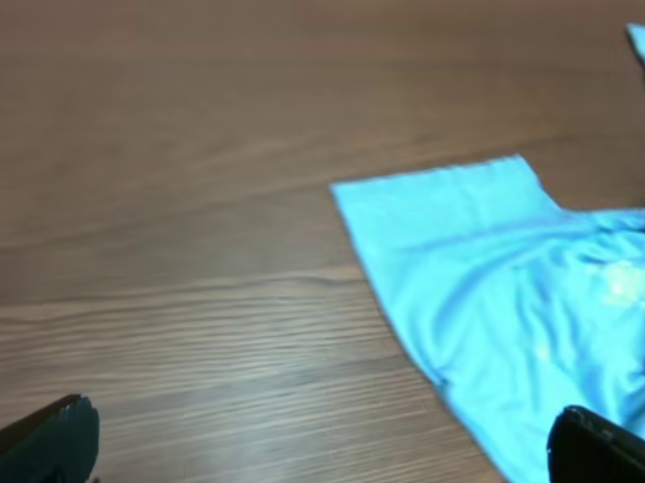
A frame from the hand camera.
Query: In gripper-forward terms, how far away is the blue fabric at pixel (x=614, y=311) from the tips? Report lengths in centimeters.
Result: 27.4 cm from the fingertips.
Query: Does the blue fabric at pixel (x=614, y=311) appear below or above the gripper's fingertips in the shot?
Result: The blue fabric at pixel (x=614, y=311) appears above the gripper's fingertips in the shot.
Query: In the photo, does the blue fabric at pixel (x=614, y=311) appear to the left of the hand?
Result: no
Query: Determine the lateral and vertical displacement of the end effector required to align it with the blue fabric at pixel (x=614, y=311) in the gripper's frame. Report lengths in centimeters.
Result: The gripper should go 24.7 cm right and 15.2 cm down.
